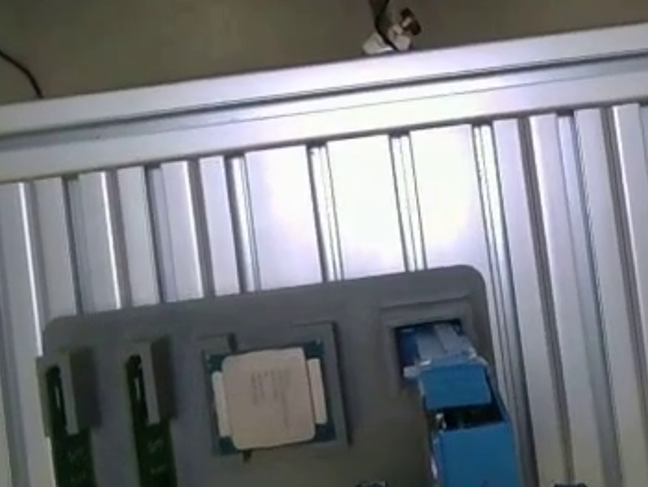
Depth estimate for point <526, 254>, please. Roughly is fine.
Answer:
33 cm.
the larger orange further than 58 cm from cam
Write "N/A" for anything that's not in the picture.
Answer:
N/A
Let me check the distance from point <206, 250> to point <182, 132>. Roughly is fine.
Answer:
6 cm.
